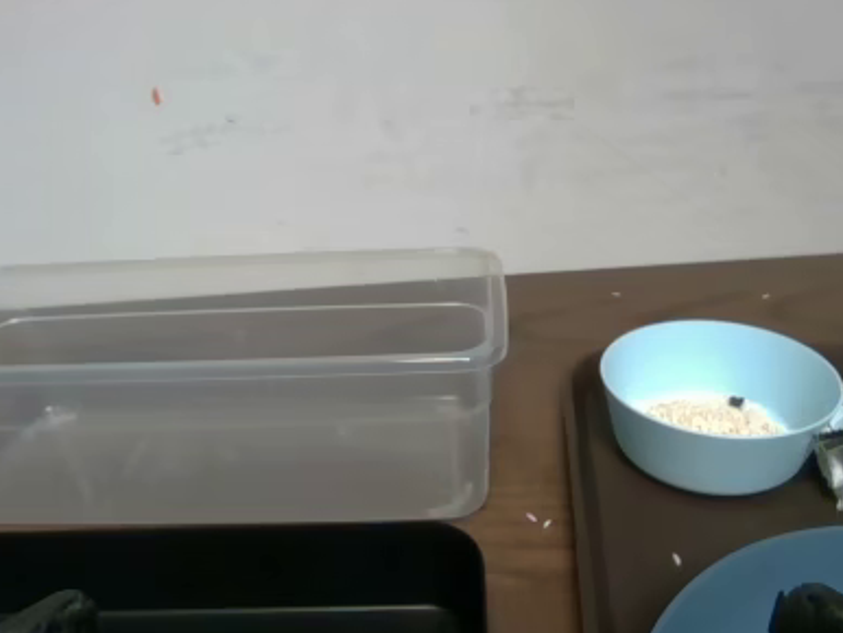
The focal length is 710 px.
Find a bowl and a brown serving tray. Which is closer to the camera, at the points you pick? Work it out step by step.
Bowl: pixel (675, 359), depth: about 41.9 cm
Brown serving tray: pixel (645, 522), depth: about 34.6 cm
Comparison: 34.6 < 41.9
Closer: brown serving tray
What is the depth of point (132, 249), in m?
0.599
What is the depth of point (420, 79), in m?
0.539
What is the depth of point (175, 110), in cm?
54.3
